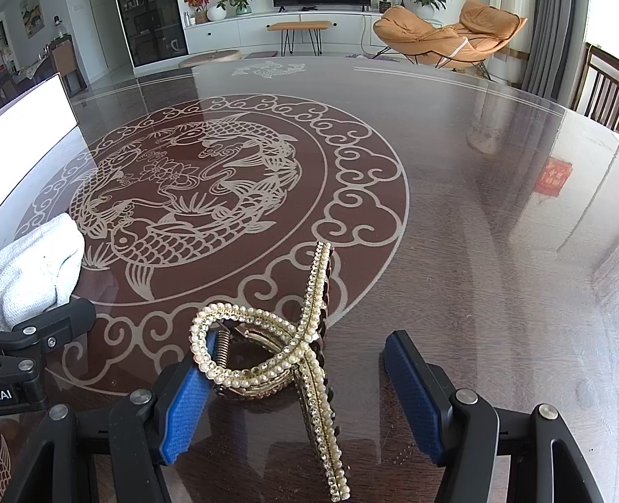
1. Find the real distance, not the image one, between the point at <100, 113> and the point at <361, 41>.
243.1 centimeters
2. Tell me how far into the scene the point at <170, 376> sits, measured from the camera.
8.2 centimeters
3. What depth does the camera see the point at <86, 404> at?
10.3 centimeters
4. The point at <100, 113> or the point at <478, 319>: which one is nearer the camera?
the point at <478, 319>
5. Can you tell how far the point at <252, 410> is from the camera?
10.8 centimeters
